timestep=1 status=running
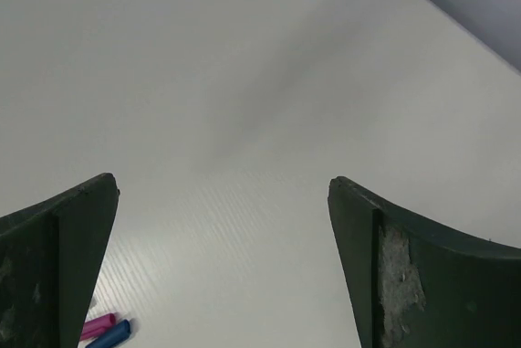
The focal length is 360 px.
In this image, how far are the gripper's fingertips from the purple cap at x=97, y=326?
~239 millimeters
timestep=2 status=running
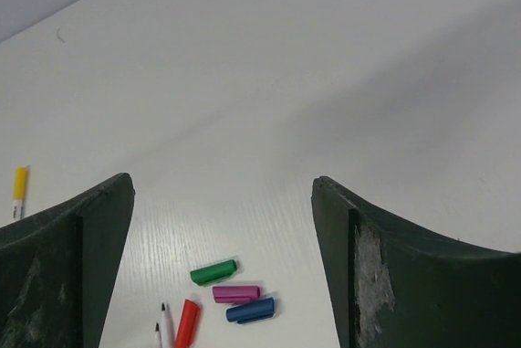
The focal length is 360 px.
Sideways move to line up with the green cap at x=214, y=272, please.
16 millimeters to the left
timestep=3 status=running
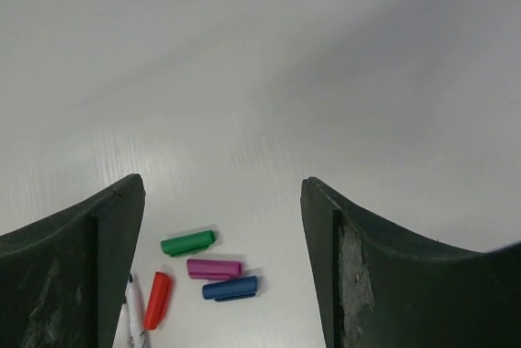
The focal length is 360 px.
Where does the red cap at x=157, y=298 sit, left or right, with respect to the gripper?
left
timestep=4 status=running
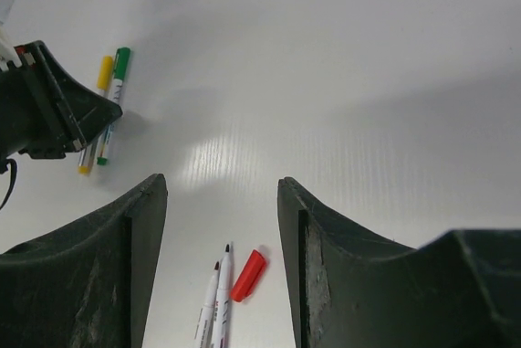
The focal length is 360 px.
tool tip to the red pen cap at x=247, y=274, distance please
~163 millimeters
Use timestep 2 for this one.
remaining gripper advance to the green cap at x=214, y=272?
~29 millimeters
